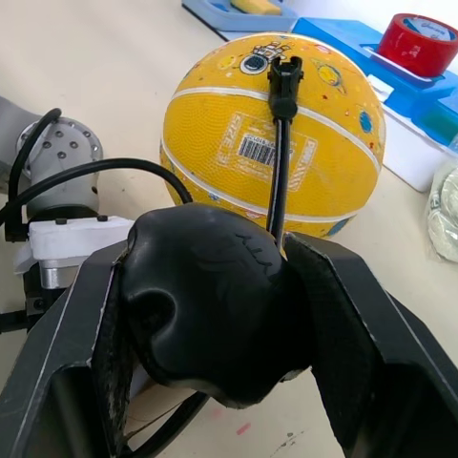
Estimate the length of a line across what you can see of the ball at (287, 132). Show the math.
Actual size ≈ 14.2 cm
Endpoints: (176, 91), (380, 166)
Size in the image = √((380 − 176)² + (166 − 91)²) = 217 px
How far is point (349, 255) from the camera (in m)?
0.073
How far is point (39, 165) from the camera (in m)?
0.234
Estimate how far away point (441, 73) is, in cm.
49.7
